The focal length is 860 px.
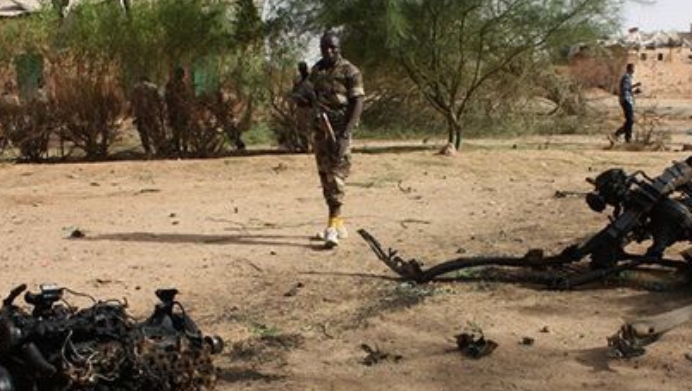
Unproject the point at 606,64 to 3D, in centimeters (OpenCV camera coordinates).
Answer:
(878, -442, 2875)

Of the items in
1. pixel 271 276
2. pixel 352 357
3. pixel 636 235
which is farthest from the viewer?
pixel 271 276

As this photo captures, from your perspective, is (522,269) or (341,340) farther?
(522,269)

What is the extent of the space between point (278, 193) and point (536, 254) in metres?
5.57

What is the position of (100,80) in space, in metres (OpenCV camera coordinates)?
(-3.89, -1.83, 14.15)

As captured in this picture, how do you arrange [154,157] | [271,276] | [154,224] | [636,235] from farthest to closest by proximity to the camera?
[154,157]
[154,224]
[271,276]
[636,235]

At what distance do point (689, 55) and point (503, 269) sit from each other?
122 ft

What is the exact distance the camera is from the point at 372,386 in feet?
12.9

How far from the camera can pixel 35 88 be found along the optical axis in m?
14.4

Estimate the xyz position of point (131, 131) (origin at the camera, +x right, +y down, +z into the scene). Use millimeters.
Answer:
(-3721, -1103, 15438)

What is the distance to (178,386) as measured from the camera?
3.70 m

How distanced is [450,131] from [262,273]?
10.3m

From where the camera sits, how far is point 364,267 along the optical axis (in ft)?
20.7

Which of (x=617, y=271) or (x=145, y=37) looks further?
(x=145, y=37)

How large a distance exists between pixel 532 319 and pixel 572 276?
71cm

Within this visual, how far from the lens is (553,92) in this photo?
2106 cm

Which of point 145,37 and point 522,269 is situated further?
point 145,37

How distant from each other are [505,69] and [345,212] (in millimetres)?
9513

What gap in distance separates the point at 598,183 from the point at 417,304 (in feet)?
4.39

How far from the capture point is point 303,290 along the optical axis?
18.9 feet

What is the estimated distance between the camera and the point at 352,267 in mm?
6335

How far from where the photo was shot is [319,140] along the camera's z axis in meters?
7.23

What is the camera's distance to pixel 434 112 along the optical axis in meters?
19.3
